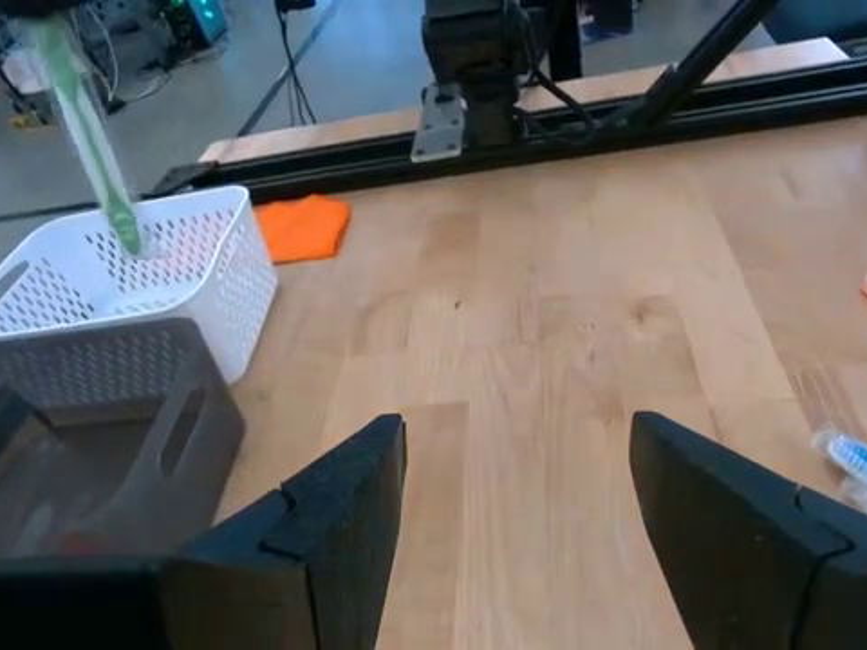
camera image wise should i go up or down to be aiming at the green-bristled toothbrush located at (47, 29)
up
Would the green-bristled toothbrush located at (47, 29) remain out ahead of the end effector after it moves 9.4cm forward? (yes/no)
yes
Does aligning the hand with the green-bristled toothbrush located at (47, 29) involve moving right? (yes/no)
no
